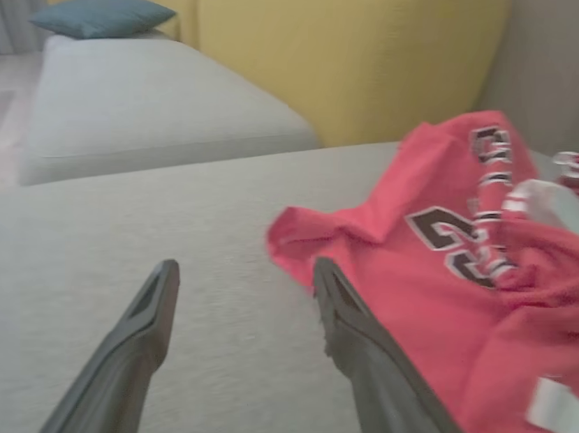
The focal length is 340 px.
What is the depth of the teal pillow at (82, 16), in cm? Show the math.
Physical size ≈ 64.0 cm
Opposite edges: (29, 19), (174, 12)
Size in the image = √((174 - 29)² + (19 - 12)²) = 145 px
Depth = focal length · physical size / size in the image = 340 · 64.0 / 145 = 150.1 cm
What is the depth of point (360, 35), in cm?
59.5
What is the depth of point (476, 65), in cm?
64.0
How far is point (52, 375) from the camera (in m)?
0.189
